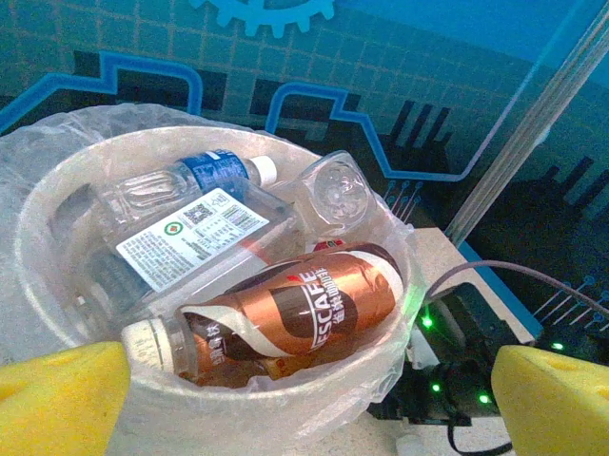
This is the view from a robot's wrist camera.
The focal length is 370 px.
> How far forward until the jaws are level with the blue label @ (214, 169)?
About 22.4 centimetres
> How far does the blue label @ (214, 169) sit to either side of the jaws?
7.9 centimetres left
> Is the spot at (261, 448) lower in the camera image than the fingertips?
Yes
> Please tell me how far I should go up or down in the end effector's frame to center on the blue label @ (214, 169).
2.3 centimetres down
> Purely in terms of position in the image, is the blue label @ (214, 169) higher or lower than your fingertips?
Higher
